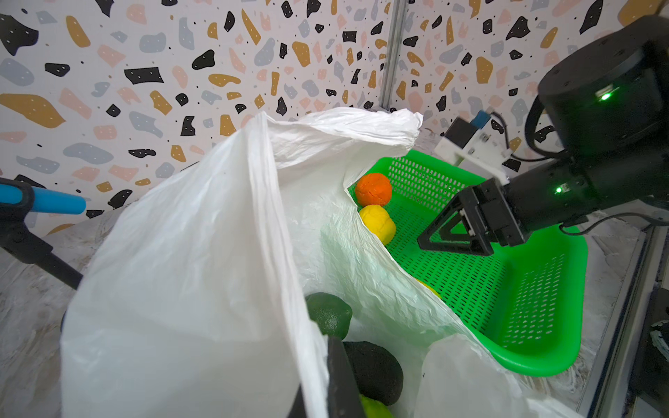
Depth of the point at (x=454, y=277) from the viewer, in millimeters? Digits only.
382
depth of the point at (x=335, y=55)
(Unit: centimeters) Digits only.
63.7
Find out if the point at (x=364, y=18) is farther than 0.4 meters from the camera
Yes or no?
Yes.
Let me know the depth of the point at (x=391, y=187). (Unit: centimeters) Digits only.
46.1
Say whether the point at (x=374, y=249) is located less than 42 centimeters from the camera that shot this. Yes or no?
Yes.
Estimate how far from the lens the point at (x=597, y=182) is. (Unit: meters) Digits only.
0.191
